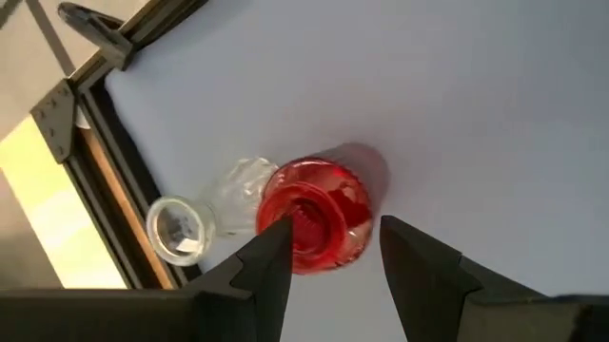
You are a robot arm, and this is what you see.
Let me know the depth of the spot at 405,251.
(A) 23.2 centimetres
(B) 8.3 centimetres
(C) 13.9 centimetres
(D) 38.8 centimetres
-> (B) 8.3 centimetres
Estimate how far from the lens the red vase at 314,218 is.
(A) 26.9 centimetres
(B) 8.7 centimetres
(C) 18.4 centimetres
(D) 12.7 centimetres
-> (D) 12.7 centimetres
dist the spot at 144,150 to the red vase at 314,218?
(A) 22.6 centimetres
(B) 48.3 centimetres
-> (A) 22.6 centimetres
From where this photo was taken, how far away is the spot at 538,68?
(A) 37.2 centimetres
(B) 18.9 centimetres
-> (B) 18.9 centimetres
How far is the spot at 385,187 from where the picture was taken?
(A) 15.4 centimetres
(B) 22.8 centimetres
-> (B) 22.8 centimetres
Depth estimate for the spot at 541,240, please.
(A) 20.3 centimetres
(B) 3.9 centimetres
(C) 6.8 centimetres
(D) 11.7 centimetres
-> (A) 20.3 centimetres
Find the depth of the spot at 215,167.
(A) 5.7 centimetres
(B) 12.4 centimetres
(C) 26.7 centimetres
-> (C) 26.7 centimetres
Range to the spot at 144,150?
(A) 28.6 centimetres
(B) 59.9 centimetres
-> (A) 28.6 centimetres
